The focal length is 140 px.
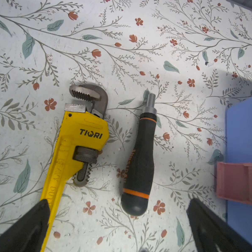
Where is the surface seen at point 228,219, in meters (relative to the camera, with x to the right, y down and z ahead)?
(0.149, 0.127, 0.214)

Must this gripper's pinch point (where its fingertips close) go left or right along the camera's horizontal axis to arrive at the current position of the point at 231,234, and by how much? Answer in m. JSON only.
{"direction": "right", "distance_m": 0.054}

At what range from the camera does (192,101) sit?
0.251m

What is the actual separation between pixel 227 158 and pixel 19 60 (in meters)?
0.344

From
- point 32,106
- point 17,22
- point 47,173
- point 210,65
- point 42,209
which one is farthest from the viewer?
point 210,65

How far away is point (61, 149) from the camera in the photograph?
16.0 centimetres

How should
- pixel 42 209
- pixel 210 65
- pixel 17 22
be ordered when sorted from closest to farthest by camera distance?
pixel 42 209
pixel 17 22
pixel 210 65

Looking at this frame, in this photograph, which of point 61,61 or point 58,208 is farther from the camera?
point 61,61

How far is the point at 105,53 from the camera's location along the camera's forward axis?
0.753 feet

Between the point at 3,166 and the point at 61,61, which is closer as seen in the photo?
the point at 3,166

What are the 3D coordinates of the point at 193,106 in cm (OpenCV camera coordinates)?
(11.5, -3.1, 24.9)

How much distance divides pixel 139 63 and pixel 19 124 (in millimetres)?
199

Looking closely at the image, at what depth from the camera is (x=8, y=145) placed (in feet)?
0.539

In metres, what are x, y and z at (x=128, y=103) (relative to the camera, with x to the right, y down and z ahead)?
(0.003, -0.032, 0.219)

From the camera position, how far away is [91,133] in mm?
171

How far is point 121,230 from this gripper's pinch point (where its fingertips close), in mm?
107

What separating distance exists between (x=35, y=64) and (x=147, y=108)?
0.171m

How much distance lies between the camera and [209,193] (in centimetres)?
21.8

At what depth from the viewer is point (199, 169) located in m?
0.223

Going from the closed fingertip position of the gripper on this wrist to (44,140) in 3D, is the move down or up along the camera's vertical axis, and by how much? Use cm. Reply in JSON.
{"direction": "up", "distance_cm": 3.3}

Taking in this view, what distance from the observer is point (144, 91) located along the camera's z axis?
0.760 ft

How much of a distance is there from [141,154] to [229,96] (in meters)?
0.218

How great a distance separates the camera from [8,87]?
180mm

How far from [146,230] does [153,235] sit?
0.034ft

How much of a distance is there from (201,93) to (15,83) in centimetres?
29.3

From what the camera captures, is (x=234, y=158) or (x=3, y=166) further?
(x=234, y=158)

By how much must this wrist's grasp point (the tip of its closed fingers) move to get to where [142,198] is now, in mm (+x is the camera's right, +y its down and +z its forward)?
(23, 24, 64)
